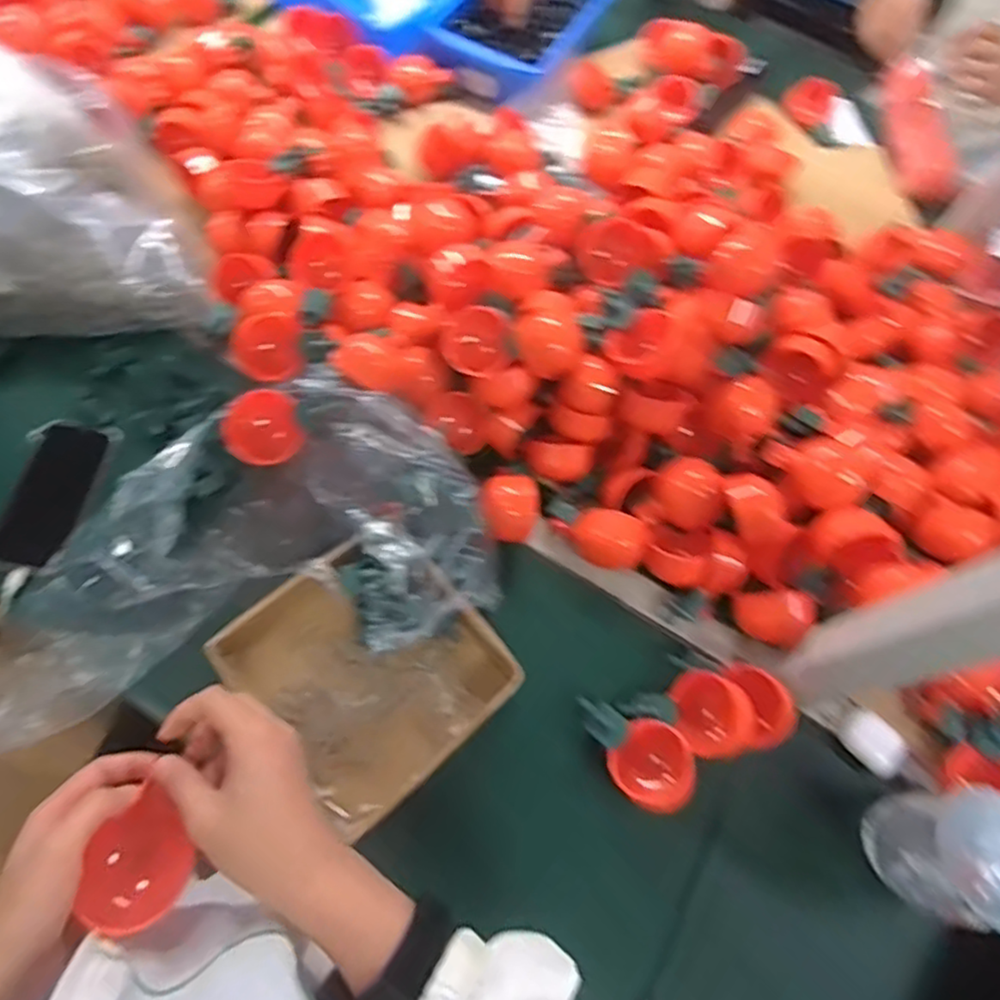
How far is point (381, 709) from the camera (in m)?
0.56
